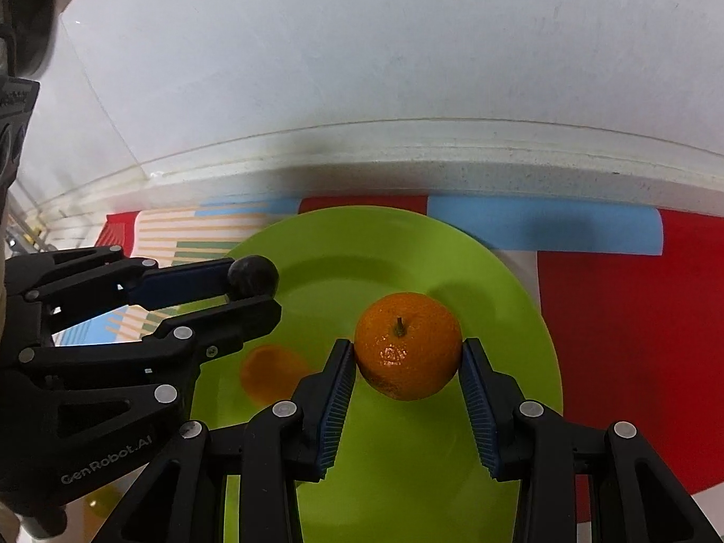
Input: Find which of the striped mat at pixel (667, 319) and the stemmed orange lies farther from the camera.
Output: striped mat
Input: Please work out how wide the stemmed orange is. Give it in centimetres. Just the number.
Output: 3.6
